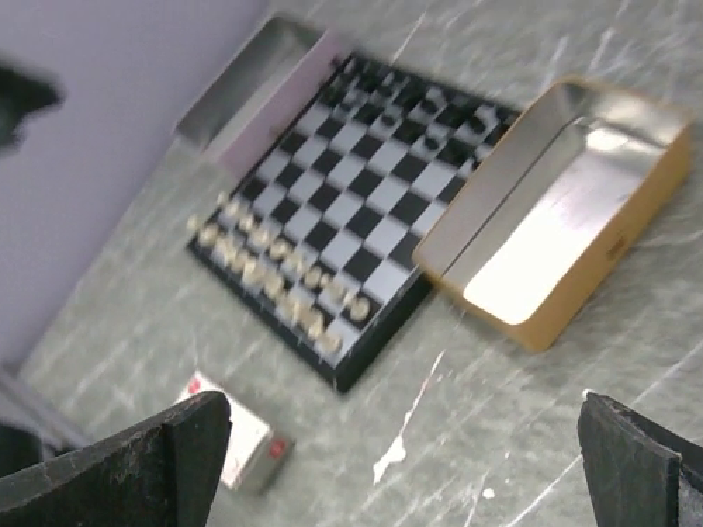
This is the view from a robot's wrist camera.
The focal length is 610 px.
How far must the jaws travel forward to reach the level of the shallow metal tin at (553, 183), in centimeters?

32.8 cm

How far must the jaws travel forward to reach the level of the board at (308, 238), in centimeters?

34.9 cm

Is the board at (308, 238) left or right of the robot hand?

Left

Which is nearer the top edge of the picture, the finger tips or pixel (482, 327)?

Pixel (482, 327)

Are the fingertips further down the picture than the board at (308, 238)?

Yes

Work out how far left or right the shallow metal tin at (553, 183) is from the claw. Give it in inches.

Right by 4.2 in

